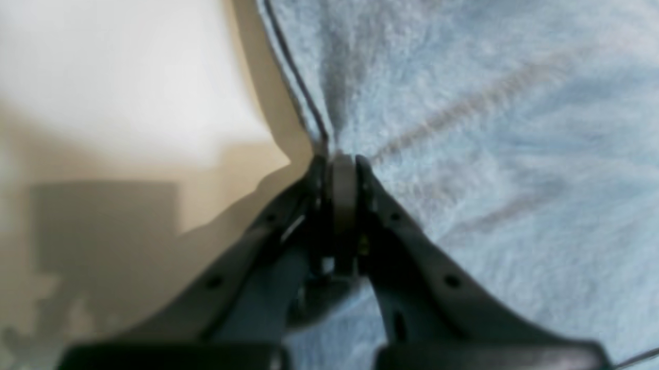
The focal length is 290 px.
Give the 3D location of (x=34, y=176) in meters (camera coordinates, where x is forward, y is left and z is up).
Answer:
(0.096, 0.099, 0.003)

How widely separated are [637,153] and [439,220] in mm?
147

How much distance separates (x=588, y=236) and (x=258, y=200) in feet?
0.616

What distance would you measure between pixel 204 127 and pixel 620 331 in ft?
0.857

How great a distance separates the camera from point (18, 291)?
0.322 feet

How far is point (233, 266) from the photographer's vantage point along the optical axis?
0.067 m

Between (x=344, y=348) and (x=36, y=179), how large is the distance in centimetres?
12.9

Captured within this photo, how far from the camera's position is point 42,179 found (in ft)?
0.317

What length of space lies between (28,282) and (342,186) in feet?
0.376

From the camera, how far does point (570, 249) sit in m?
0.159

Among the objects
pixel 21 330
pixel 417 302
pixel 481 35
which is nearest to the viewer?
pixel 417 302

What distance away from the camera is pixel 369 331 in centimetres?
12.1

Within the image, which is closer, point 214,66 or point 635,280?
point 214,66

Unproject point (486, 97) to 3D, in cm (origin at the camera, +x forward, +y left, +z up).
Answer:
(14.0, -7.8, 4.4)

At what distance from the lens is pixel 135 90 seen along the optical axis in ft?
0.327

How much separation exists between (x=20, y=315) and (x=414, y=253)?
0.446 ft

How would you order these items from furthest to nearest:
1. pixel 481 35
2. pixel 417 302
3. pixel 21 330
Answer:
pixel 481 35
pixel 21 330
pixel 417 302

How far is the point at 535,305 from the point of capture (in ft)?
0.506

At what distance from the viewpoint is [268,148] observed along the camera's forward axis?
4.57 inches

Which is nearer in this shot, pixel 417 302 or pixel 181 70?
pixel 417 302

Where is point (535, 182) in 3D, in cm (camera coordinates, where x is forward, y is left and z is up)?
(15.1, -11.2, 0.2)

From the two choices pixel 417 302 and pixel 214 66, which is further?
pixel 214 66

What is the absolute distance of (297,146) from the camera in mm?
119
